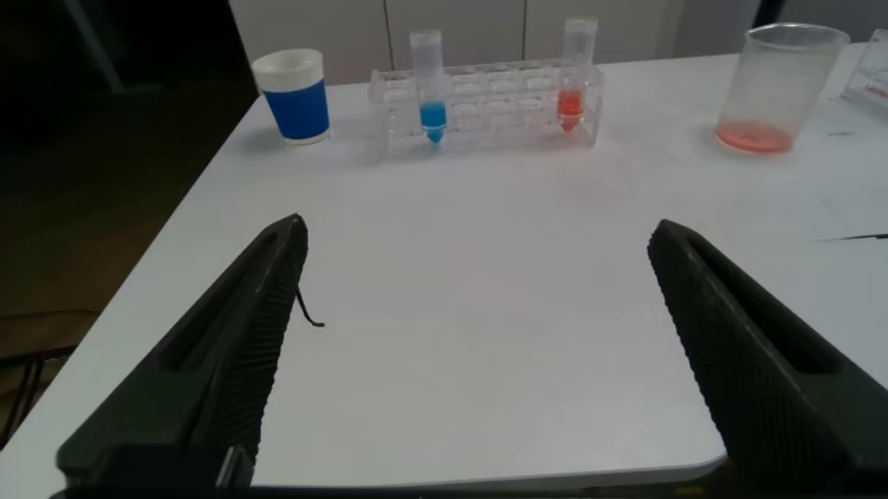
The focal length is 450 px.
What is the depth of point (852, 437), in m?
0.06
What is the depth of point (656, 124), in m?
0.51
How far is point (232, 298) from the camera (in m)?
0.08
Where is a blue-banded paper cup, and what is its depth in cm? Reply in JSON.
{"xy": [287, 71], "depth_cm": 46.7}
